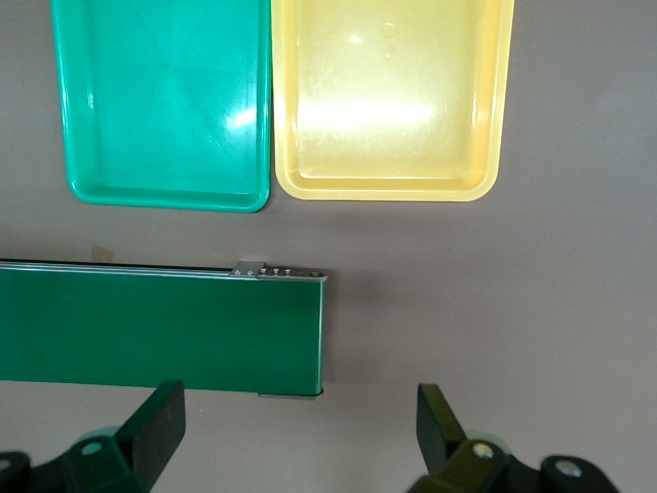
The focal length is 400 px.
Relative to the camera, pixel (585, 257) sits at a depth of 51.3 cm.
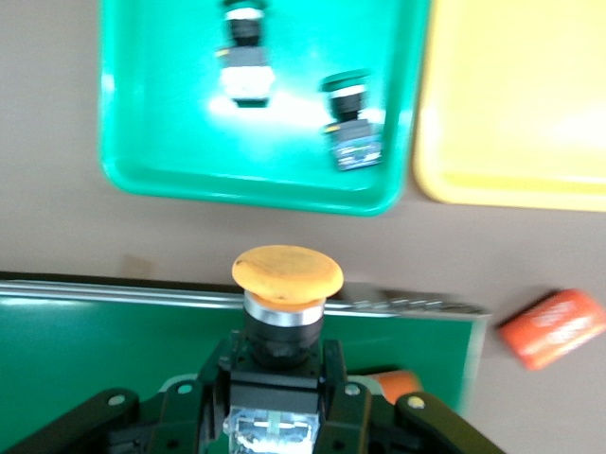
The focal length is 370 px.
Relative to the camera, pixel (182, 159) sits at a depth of 32.2 cm.
